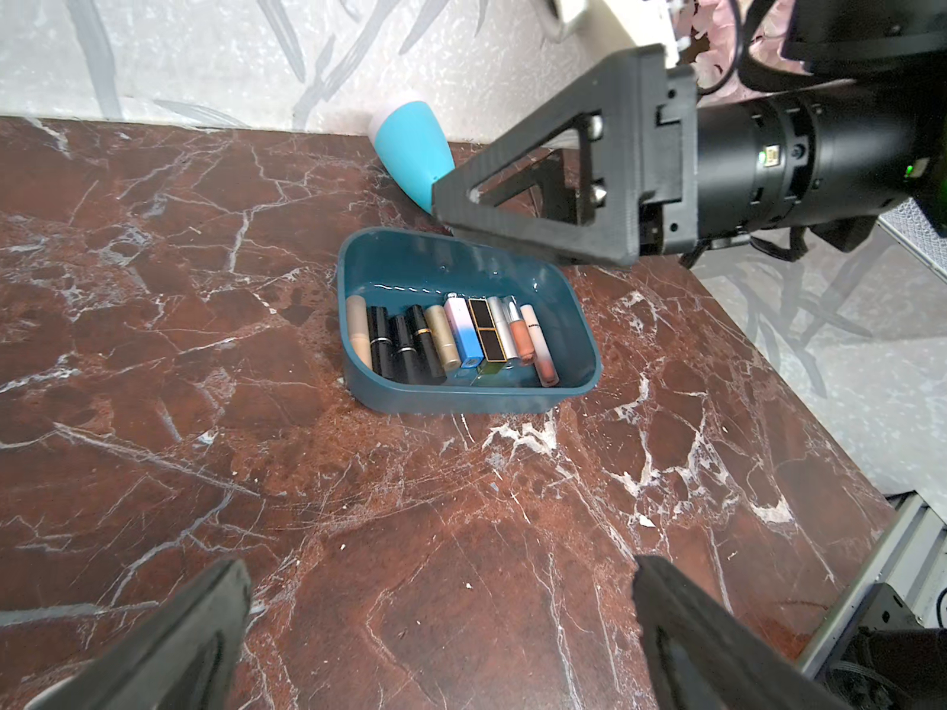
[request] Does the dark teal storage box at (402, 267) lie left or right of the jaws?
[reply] Left.
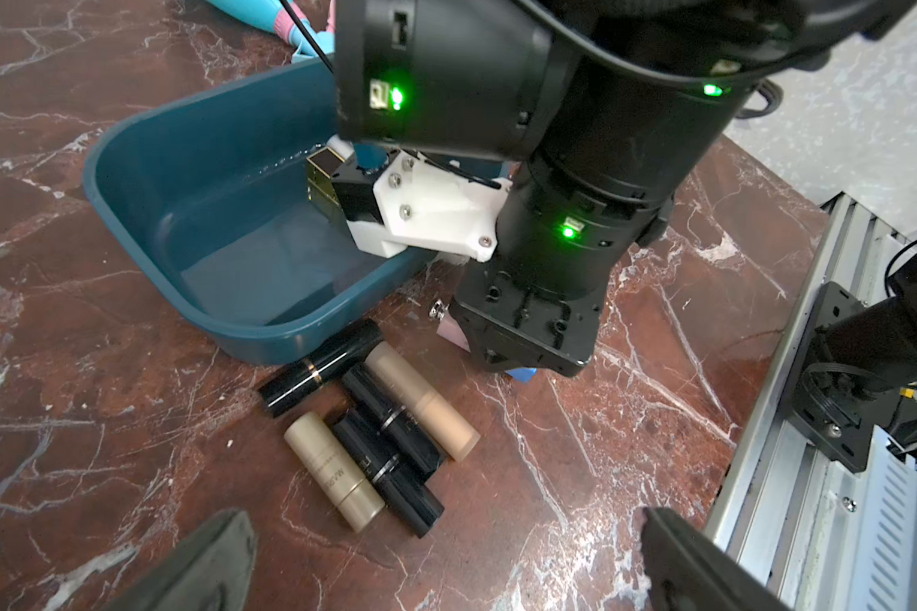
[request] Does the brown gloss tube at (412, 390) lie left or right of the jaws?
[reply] Left.
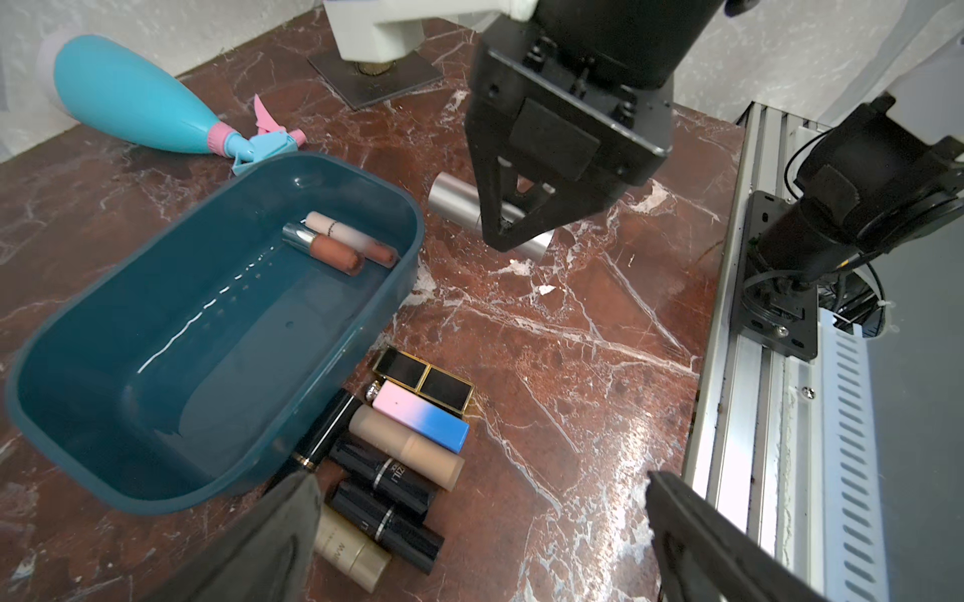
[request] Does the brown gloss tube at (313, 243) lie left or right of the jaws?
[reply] Left.
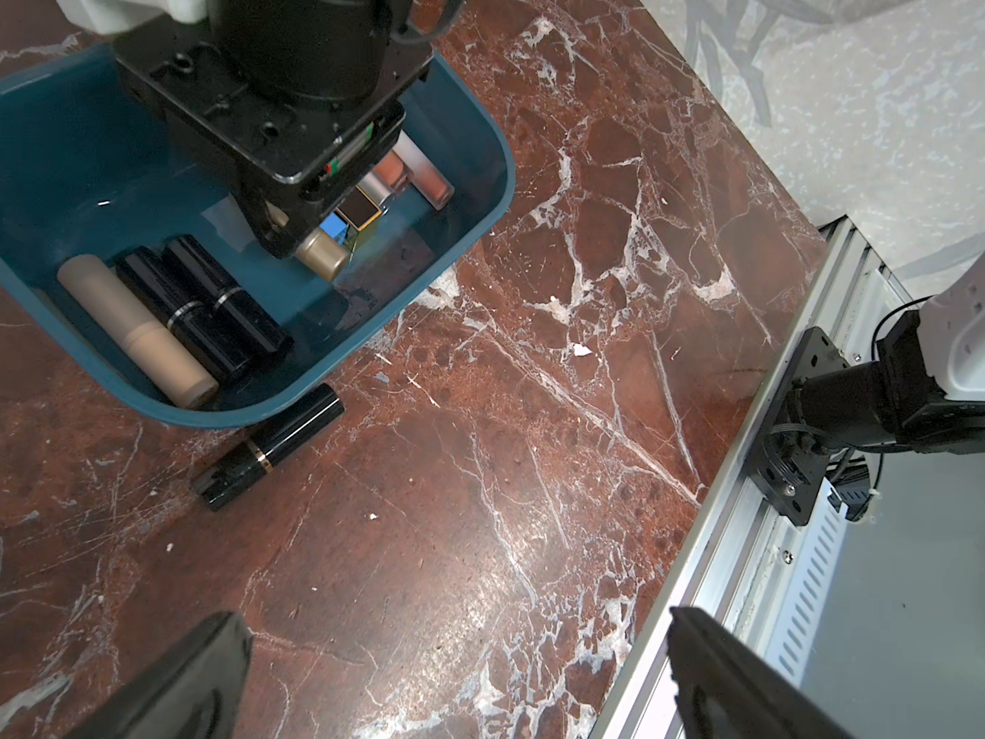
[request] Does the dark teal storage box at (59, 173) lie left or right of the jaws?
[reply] Left.
